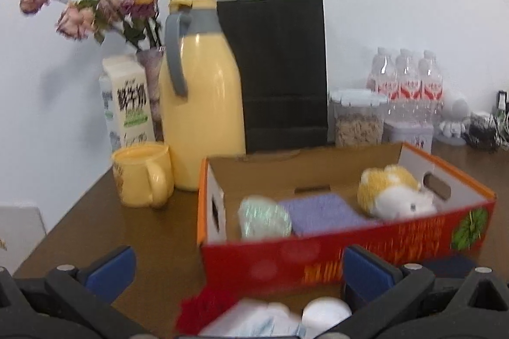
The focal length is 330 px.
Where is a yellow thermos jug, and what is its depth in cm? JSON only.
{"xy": [200, 94], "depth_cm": 48.3}
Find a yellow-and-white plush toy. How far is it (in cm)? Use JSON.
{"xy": [393, 195], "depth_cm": 36.4}
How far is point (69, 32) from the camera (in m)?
0.464
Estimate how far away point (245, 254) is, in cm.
26.4
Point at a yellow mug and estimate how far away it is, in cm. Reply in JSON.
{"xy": [143, 179], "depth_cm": 47.1}
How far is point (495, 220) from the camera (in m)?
0.358
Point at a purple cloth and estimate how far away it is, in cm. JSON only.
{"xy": [322, 214], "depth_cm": 42.0}
